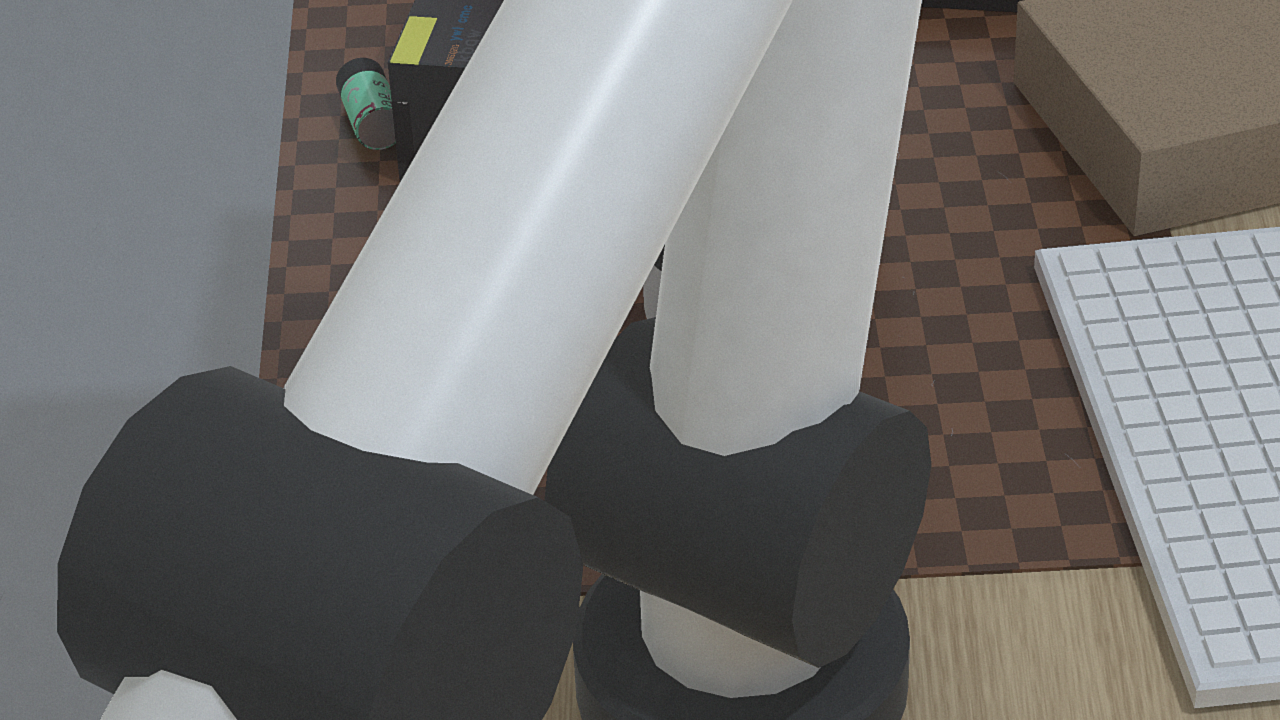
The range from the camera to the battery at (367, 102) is five feet.
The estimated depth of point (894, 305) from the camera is five feet.
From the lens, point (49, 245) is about nine feet away.
